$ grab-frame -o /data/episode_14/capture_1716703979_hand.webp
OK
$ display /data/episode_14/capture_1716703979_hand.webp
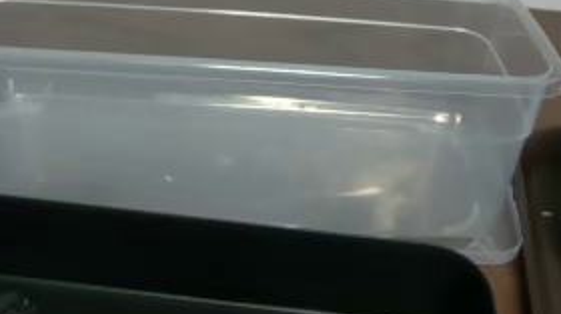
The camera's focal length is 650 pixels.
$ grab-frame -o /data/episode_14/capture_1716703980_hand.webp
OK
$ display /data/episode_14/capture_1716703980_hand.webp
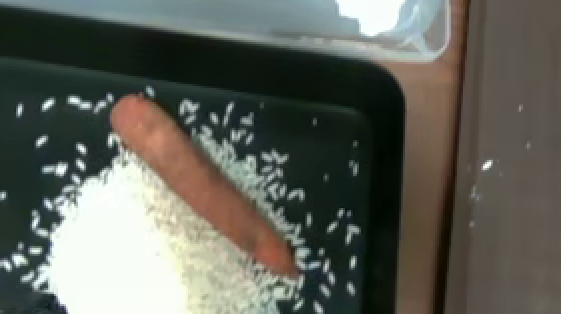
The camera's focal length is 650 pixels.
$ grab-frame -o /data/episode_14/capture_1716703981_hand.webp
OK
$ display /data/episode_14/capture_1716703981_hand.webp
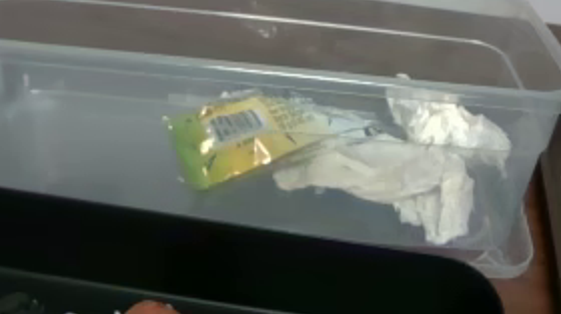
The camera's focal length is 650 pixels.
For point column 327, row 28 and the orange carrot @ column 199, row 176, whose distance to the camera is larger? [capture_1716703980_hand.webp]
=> Point column 327, row 28
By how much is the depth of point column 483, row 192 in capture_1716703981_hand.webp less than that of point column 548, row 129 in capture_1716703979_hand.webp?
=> 11.9 cm
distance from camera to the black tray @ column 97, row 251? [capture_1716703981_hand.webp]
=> Roughly 30.1 cm
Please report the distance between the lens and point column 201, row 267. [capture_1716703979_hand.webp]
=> Roughly 29.7 cm
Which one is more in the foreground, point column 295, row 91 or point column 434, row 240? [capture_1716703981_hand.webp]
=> Point column 295, row 91
